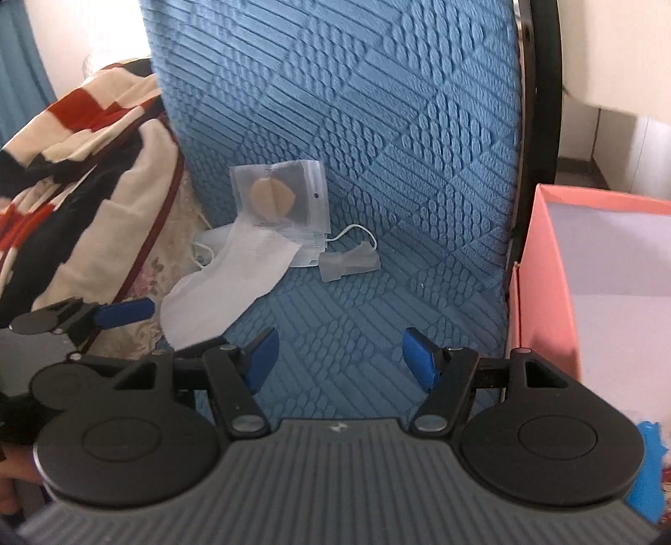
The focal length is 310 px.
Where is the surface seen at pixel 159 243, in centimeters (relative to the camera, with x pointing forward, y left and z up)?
(32.0, 21.4, 1.6)

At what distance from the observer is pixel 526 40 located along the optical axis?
0.473 ft

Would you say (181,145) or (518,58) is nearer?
(518,58)

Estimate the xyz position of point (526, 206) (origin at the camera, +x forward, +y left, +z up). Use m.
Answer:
(0.219, -0.151, 0.041)

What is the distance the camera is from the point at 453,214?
0.266 metres

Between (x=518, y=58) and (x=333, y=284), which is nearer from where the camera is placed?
(x=518, y=58)

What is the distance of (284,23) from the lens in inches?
7.83

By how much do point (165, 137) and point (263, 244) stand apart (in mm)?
187

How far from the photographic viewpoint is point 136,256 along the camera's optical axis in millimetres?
286

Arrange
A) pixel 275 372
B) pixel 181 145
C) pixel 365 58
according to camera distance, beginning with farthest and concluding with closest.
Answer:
pixel 181 145 → pixel 275 372 → pixel 365 58

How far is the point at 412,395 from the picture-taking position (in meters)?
0.223

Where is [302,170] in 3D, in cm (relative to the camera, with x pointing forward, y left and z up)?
(30.0, 3.9, 8.6)

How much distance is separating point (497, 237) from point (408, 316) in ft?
0.358

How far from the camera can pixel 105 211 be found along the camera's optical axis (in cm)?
26.1

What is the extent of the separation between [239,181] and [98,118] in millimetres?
378

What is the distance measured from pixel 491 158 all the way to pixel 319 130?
14.9 cm

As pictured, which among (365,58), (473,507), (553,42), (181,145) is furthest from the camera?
(181,145)

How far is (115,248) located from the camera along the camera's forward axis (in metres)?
0.264

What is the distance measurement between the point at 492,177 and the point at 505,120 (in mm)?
50

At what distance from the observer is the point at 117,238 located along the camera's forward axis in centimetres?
26.6

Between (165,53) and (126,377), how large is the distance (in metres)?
0.328

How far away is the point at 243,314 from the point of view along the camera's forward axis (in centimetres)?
31.9

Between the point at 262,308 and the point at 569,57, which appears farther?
the point at 262,308
